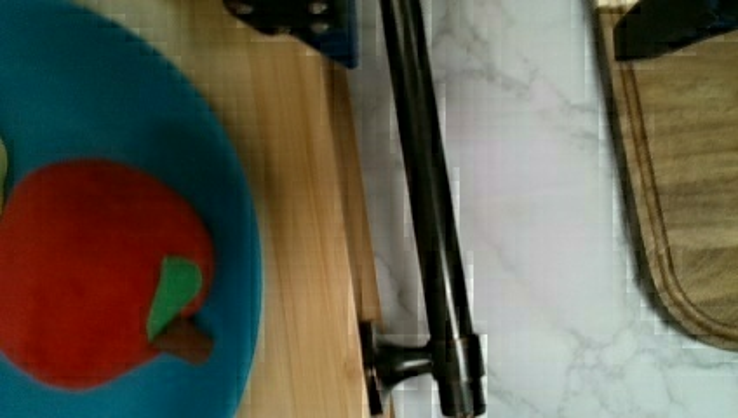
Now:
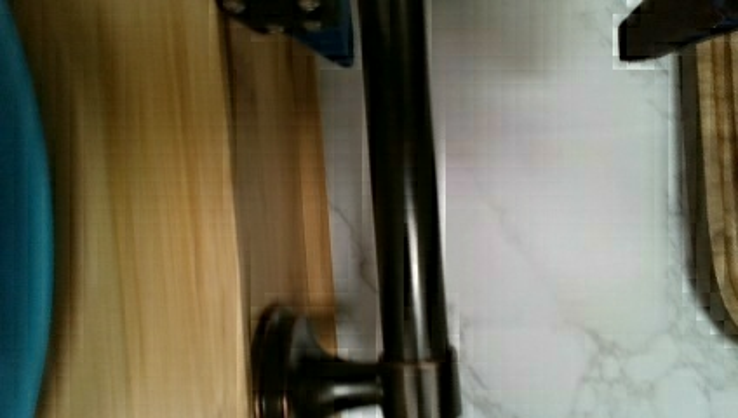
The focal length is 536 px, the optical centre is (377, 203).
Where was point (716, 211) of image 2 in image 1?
[649, 237]
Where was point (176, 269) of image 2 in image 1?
[315, 282]
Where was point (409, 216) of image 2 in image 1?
[441, 248]
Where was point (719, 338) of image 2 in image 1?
[665, 328]
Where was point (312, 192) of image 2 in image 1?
[364, 242]
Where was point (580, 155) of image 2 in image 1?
[551, 204]
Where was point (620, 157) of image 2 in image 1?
[579, 204]
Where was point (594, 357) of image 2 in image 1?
[576, 350]
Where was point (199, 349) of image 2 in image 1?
[331, 328]
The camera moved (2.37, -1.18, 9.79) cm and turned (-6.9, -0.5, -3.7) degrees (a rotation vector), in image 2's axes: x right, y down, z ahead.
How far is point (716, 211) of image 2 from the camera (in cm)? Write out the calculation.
Same point in image 1: (649, 237)
Lens distortion: small
With the camera's turn undone = (649, 237) rotated by (6.9, 0.5, 3.7) degrees = (654, 190)
Shift in x = 654 - 716 = -62 px
Pixels from centre = 654 - 377 = 277 px
Depth = (focal length * move right - pixels from centre * move ahead) / shift = (536 * 2.37 - 277 * 9.79) / (-62) = (1270.32 - 2711.83) / (-62) = -1441.51 / (-62) = 23.3 cm
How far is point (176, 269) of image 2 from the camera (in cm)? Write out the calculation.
Same point in image 1: (315, 282)
Lens distortion: small
With the camera's turn undone = (315, 282) rotated by (6.9, 0.5, 3.7) degrees = (317, 213)
Shift in x = 317 - 176 = 141 px
Pixels from centre = 317 - 377 = -60 px
Depth = (focal length * move right - pixels from centre * move ahead) / shift = (536 * 2.37 - (-60) * 9.79) / 141 = (1270.32 - (-587.4)) / 141 = 1857.72 / 141 = 13.2 cm
